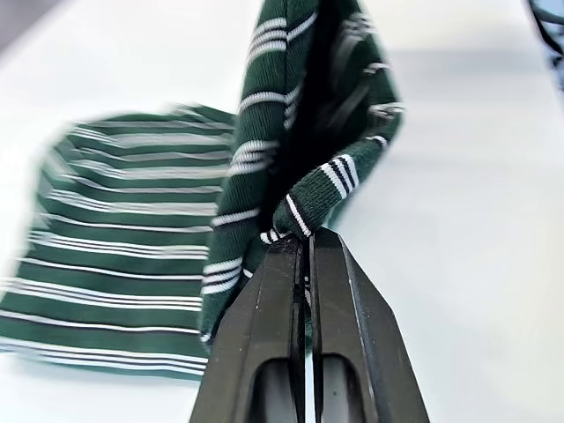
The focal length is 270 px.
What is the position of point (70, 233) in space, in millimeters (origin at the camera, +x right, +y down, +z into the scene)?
(-178, 5, 218)

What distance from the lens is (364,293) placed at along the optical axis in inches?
2.54

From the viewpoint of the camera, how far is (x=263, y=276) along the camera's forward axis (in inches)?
2.71

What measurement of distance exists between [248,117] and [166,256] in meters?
0.148

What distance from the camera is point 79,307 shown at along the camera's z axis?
0.187 meters

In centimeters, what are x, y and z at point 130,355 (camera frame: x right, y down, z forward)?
(-10.0, 8.2, 16.9)

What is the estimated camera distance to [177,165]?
0.822 ft

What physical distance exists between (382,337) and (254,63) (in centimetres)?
10.0

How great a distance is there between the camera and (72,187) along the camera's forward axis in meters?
0.239

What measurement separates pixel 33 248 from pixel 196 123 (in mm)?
175

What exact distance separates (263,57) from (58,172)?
0.828 ft

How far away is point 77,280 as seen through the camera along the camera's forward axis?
196 mm

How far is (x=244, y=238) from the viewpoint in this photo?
0.096m

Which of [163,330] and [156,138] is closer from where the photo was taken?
[163,330]

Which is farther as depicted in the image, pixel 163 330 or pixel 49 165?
pixel 49 165

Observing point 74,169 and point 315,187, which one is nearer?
point 315,187

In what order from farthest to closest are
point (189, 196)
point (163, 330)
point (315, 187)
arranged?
point (189, 196) → point (163, 330) → point (315, 187)

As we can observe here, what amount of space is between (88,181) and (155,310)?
0.486 ft

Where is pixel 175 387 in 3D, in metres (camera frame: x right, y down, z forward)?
(-0.068, 0.096, 0.160)

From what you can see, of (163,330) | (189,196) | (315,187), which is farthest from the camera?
(189,196)

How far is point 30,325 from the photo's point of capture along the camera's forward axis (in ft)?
0.594

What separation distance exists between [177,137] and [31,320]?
0.187m

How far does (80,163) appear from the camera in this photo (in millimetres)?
252
